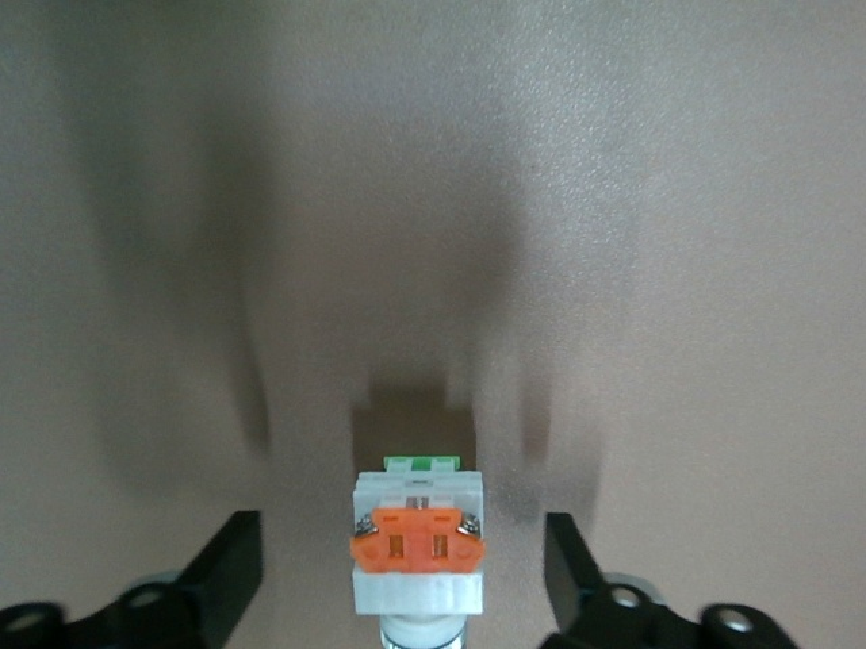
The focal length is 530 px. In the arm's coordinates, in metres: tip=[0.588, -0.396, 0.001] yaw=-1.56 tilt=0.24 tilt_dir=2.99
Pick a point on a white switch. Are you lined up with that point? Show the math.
White switch: at (417, 555)
Where the gripper would land: (404, 528)
Offset right in the image ~ 0.006 m
Offset up in the image ~ 0.009 m, after correcting for the viewing angle (in raw pixels, the point is below the landing spot)
Image right, in the arm's axes = (cos(yaw), sin(yaw)) = (cos(-1.56), sin(-1.56)) = (0.011, -1.000)
Image up, in the arm's axes = (-sin(yaw), cos(yaw)) = (1.000, 0.011)
Move = offset right * image right + offset up * image up = 0.006 * (0.011, -1.000) + 0.009 * (1.000, 0.011) = (0.009, -0.006) m
New position = tip + move = (0.588, -0.396) + (0.009, -0.006) = (0.597, -0.402) m
Distance to move = sqrt(0.009**2 + (-0.006)**2) = 0.011 m
Lined up (within 0.02 m)? 0.011 < 0.02, so yes
